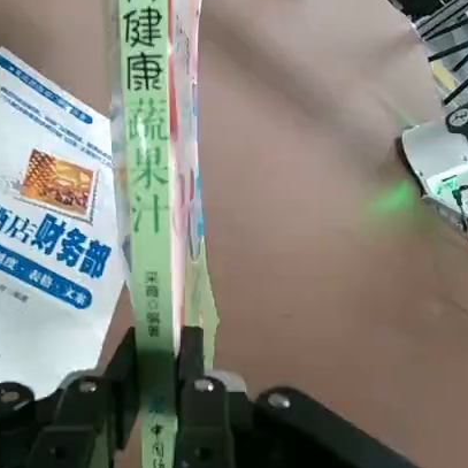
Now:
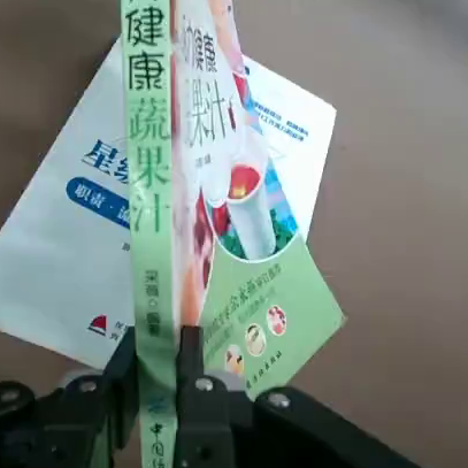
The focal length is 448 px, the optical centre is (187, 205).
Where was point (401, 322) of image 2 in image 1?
[216, 339]
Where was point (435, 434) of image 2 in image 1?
hidden
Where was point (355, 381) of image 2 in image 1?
hidden
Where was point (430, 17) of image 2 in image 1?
[270, 86]
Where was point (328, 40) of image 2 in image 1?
hidden
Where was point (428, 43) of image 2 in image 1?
[266, 107]
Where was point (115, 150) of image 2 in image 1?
out of view
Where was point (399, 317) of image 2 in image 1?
[215, 335]
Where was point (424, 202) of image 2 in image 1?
[247, 240]
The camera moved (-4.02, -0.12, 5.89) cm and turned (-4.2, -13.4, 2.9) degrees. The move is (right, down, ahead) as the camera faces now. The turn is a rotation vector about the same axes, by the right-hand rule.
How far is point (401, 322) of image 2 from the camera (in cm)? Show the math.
Same point in image 1: (216, 339)
Lens distortion: small
Without the rotation = (216, 339) rotated by (4.2, 13.4, -2.9) degrees = (329, 305)
Disparity in x = 329 - 401 = -72 px
Pixels from centre = 329 - 187 = 142 px
Depth = (focal length · move right - pixels from centre · move ahead) / disparity = (448 · (-4.02) - 142 · 5.89) / (-72) = (-1800.96 - 836.38) / (-72) = -2637.34 / (-72) = 36.6 cm
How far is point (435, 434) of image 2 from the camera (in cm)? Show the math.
Same point in image 1: hidden, so can't triangulate
Depth by eye ≈ 33.1 cm
